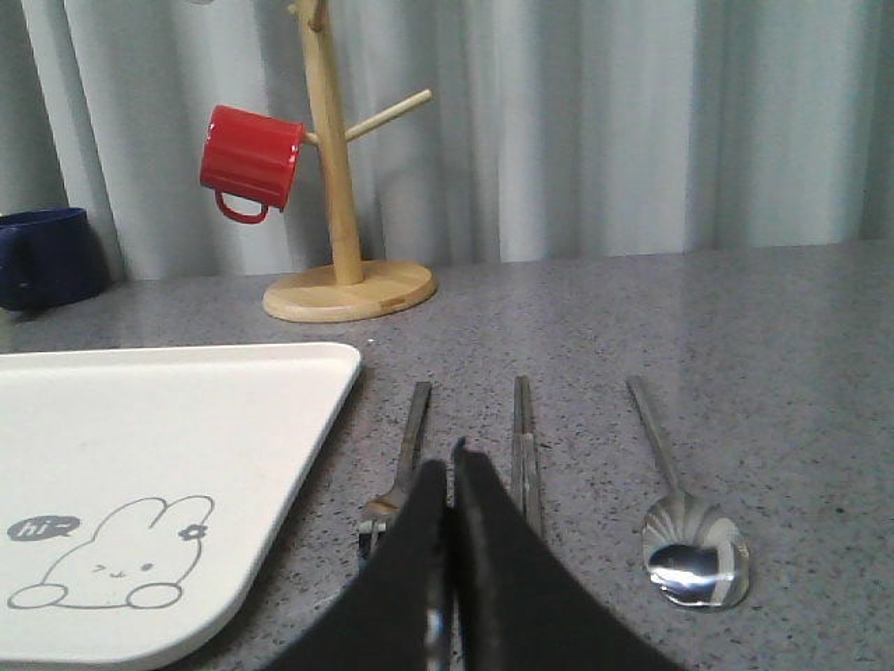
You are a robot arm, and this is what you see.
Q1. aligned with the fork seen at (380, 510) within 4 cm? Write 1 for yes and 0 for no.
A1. 0

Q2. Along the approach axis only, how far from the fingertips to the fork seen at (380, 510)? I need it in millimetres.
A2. 136 mm

